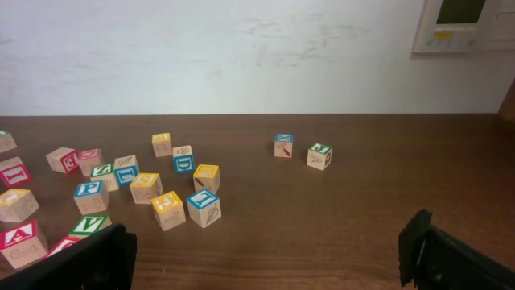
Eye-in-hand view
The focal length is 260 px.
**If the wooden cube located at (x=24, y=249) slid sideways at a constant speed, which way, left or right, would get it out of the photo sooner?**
left

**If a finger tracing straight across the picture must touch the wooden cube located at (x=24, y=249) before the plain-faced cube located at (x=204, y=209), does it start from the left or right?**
left

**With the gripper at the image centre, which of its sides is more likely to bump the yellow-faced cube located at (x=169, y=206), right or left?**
left

